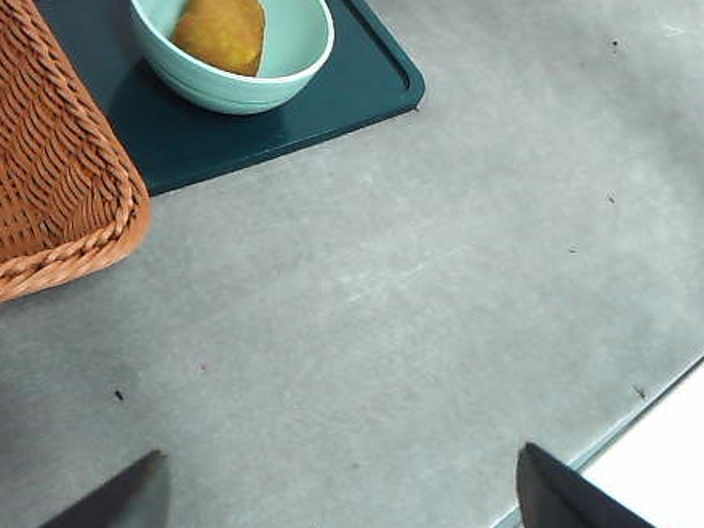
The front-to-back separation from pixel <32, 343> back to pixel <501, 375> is 9.2 cm.
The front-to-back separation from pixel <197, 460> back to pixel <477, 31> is 27.0 cm.
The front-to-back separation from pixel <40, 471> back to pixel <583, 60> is 33.3 cm.
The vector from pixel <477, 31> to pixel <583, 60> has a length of 10.5 cm.
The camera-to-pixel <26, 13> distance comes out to 36.2 cm.
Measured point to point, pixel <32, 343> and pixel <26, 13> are 16.2 cm apart.
